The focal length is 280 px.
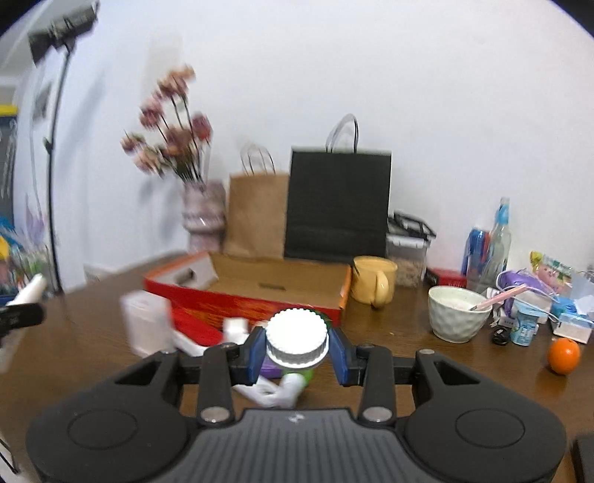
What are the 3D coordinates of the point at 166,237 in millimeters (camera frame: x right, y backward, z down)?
(-500, -963, -117)

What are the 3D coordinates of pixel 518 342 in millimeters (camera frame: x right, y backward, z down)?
(400, -370, 135)

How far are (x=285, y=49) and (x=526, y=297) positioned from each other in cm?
92.2

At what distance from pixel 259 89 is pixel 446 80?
564mm

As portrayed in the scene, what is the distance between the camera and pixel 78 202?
109.4 cm

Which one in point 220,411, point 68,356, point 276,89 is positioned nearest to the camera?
point 220,411

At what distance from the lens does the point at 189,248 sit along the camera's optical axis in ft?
2.679

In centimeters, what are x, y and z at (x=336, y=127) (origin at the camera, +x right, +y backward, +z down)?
(10.9, -70.1, -39.3)

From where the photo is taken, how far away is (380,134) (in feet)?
2.215

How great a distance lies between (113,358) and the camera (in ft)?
1.005

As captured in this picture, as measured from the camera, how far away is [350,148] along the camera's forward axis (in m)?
0.708

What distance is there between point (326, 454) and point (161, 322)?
318mm

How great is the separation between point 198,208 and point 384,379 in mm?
774

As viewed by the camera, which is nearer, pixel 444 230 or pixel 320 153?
pixel 320 153

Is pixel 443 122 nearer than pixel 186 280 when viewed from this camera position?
No

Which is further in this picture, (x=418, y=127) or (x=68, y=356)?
(x=418, y=127)

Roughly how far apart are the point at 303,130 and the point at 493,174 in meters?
0.563

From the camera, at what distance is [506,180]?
0.594 meters

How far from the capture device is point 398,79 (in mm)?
611

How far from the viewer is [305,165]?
0.656m

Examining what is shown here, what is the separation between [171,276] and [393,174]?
60.7 cm

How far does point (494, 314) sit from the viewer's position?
0.483 metres

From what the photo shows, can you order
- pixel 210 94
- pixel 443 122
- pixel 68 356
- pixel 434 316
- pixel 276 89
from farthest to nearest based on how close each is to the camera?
pixel 210 94 > pixel 276 89 > pixel 443 122 > pixel 434 316 > pixel 68 356
